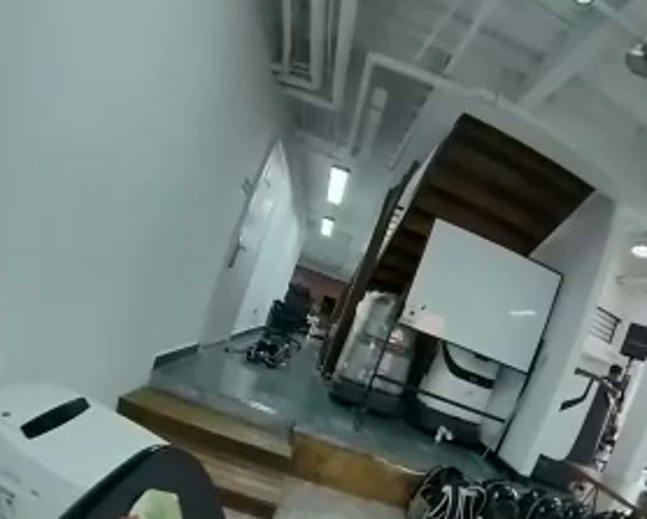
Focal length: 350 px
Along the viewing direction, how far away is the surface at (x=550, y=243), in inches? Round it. 123 inches.
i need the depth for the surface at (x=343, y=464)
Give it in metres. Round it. 1.87 metres.
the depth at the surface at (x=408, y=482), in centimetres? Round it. 183 centimetres.
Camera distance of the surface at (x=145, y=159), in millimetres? 1522 millimetres.
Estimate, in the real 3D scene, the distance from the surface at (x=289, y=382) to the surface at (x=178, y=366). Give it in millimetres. 1104 millimetres.
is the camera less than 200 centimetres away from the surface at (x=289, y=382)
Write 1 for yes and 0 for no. 0
